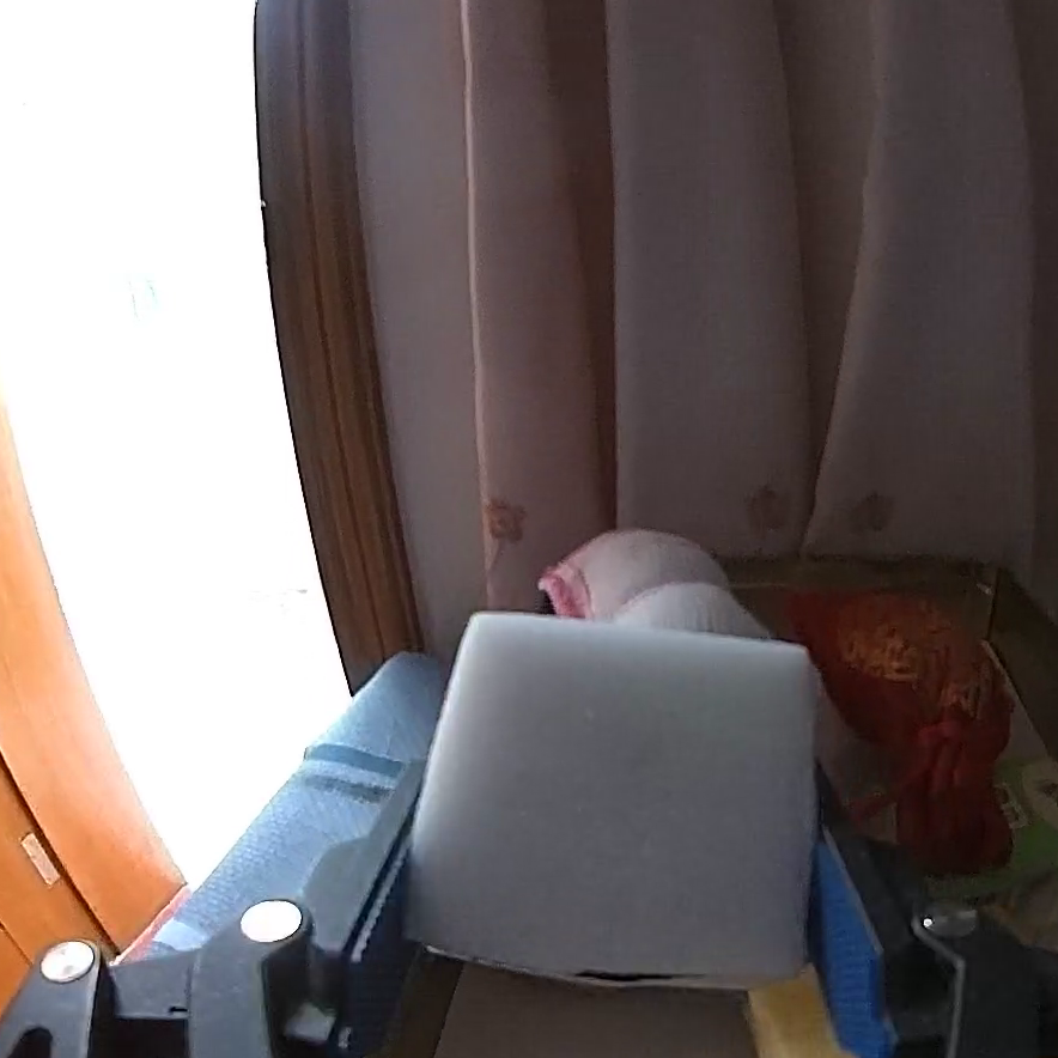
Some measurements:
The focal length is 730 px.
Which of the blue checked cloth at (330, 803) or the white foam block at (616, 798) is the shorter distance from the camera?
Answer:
The white foam block
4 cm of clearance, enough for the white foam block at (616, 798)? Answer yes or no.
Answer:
No
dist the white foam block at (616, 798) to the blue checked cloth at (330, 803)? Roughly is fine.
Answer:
About 21 cm
